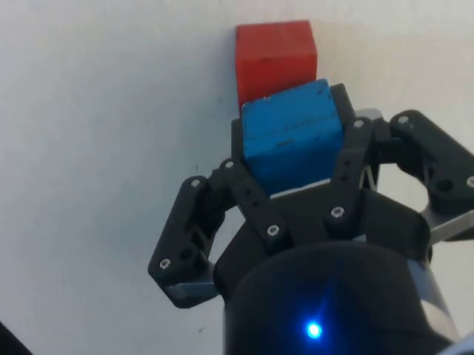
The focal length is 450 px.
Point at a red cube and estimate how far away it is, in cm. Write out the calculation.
Pixel: (275, 54)
Edges: (236, 70), (316, 65)
Apparent span = sqrt((316 - 236)^2 + (70 - 65)^2) = 80 px
Physical span ≈ 4.8 cm
Depth = focal length * physical span / apparent span = 450 * 4.8 / 80 = 27.0 cm
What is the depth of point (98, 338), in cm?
55.5
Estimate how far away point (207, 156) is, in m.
0.372
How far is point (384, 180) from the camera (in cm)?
38.8
